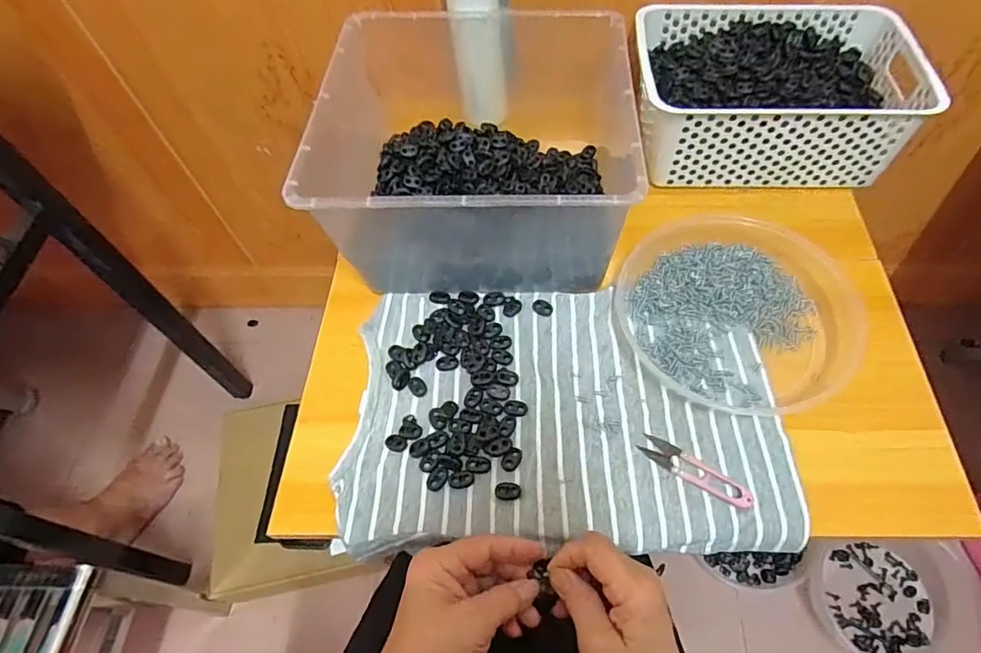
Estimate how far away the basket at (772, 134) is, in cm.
63.3
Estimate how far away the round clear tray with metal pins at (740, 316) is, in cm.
53.2
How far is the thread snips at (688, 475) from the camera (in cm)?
45.8
